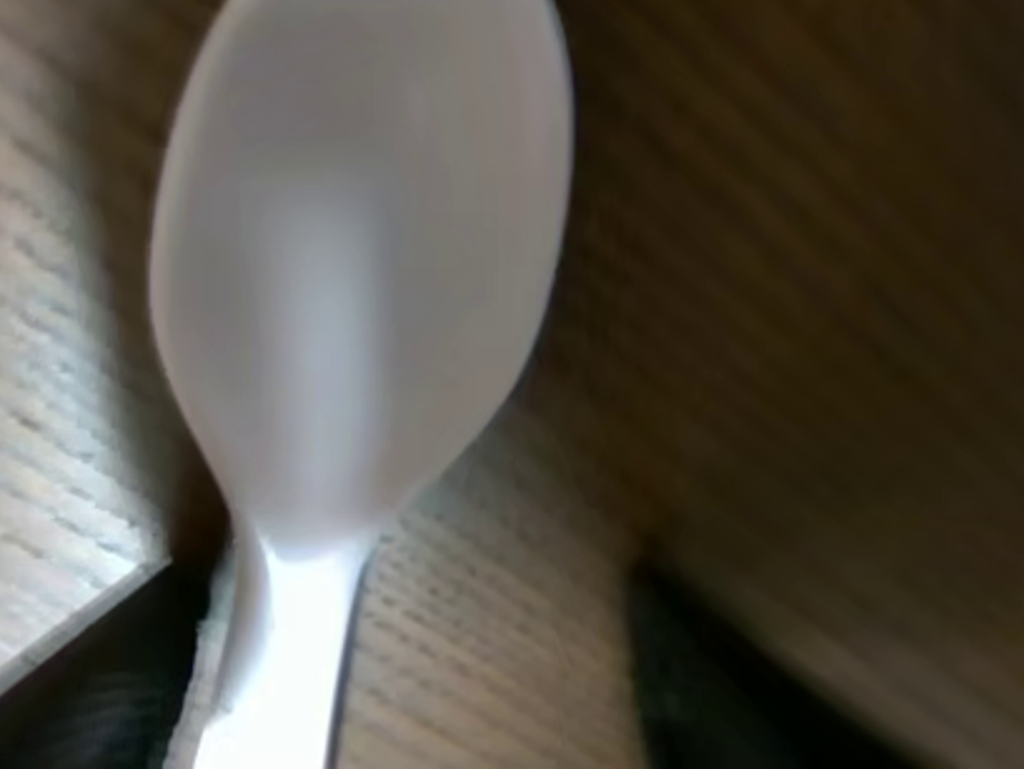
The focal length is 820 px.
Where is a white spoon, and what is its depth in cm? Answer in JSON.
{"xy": [364, 191], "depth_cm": 6.6}
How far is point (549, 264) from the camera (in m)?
0.072
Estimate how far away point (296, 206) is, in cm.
6.7
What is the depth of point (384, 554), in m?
0.096
